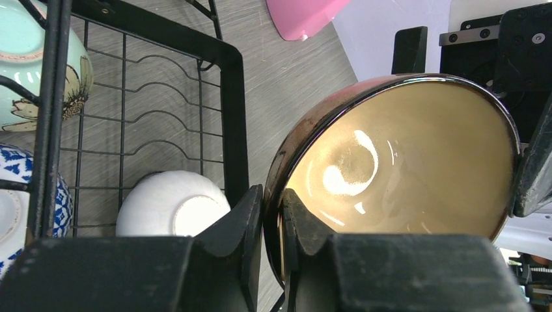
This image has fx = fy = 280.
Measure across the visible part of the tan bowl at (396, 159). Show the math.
Actual size ≈ 12.5 cm
Opposite edges: (265, 192), (519, 142)
Size in pixels = √((519 − 265)² + (192 − 142)²) = 259 px
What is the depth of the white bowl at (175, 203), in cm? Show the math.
Actual size ≈ 10.1 cm
Opposite edges: (123, 203), (228, 203)
Size in pixels = 228 − 123 = 105 px
Distance from the camera = focal length × actual size / size in pixels = 280 × 10.1 / 105 = 26.9 cm
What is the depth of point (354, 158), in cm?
17.3
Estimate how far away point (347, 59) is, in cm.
68.6
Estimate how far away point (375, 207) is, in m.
0.181
